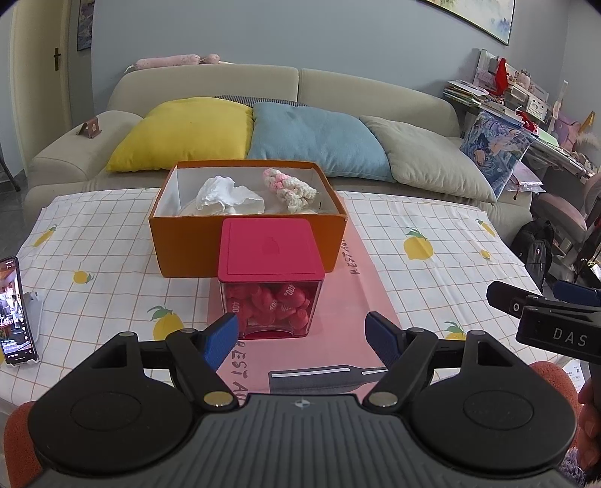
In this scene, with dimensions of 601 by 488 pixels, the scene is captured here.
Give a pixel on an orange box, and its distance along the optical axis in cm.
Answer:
(188, 244), 38.0 cm

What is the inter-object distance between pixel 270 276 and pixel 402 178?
23.54 inches

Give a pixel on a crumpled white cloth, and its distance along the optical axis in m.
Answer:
[225, 195], 0.418 m

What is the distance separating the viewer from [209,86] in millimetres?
1109

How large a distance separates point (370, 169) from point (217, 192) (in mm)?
487

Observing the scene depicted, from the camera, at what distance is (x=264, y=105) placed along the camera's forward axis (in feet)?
2.857

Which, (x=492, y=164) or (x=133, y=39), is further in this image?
(x=133, y=39)

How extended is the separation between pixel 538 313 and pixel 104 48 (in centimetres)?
188.9

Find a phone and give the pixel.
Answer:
[13, 312]

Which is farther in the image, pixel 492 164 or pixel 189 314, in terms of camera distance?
pixel 492 164

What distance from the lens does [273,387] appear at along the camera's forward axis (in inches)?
12.06

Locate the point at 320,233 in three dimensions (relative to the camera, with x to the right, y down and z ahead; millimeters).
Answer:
(28, -25, 411)

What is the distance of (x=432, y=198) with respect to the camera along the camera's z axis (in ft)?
2.716

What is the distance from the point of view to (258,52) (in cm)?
117.7

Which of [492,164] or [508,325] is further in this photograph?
[492,164]

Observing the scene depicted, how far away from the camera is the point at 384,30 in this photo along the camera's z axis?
1138 mm

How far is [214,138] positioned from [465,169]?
77.6 centimetres

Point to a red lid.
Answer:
(271,250)

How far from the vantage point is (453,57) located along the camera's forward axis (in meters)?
1.236

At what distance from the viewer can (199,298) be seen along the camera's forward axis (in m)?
0.396

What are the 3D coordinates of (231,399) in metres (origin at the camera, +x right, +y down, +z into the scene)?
(-0.017, 0.036, 0.060)
